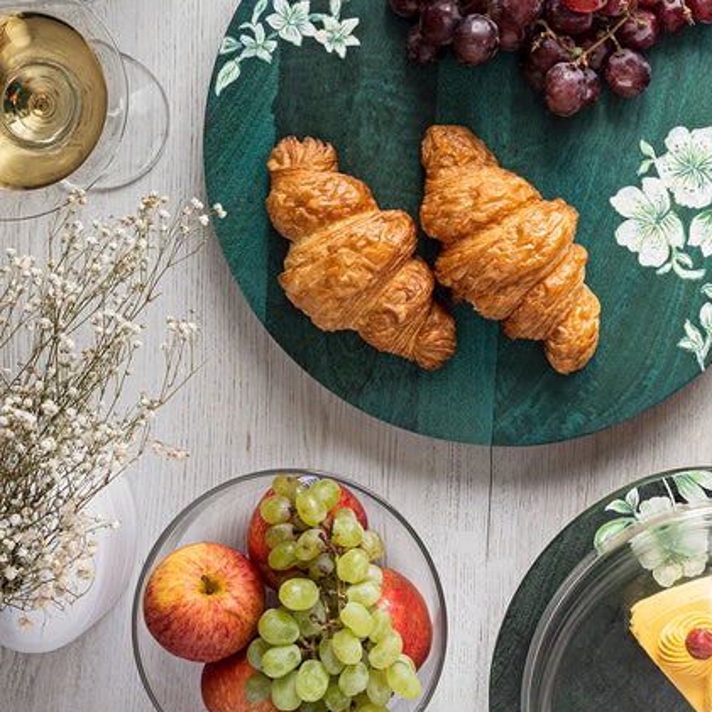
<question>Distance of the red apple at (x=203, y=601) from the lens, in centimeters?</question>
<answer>78.6 centimeters</answer>
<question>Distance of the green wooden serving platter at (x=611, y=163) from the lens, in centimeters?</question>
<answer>88.8 centimeters</answer>
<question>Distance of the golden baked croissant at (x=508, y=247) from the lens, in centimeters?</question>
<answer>82.9 centimeters</answer>
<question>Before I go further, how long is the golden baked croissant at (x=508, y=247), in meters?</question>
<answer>0.147 meters</answer>
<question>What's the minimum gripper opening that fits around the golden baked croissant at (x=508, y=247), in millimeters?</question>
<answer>75 millimeters</answer>
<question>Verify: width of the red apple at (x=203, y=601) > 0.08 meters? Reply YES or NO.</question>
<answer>NO</answer>
